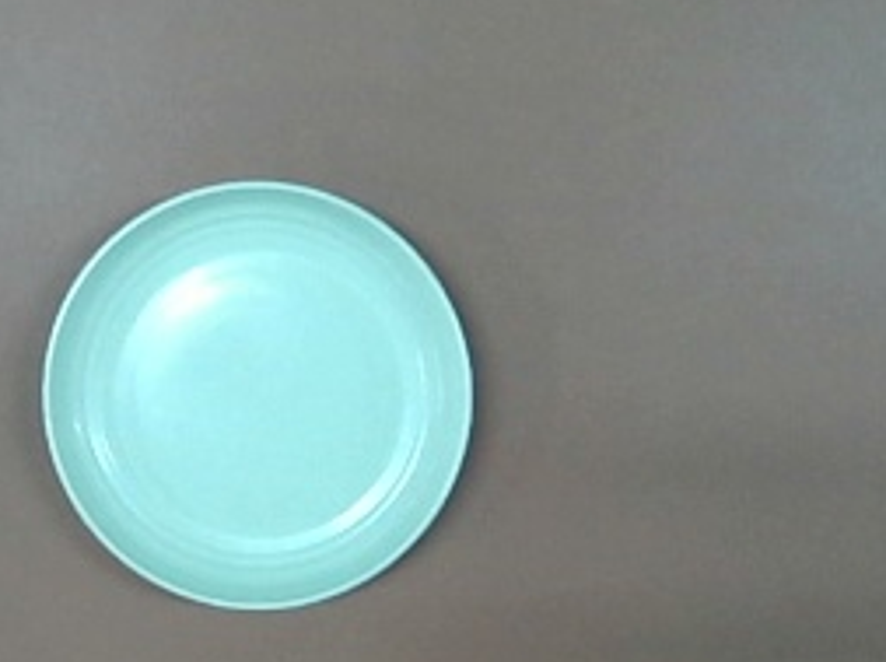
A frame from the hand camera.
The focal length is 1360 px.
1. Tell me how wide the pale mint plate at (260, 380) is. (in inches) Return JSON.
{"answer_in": 7.8}
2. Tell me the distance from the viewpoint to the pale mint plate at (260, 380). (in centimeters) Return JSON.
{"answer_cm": 64.8}
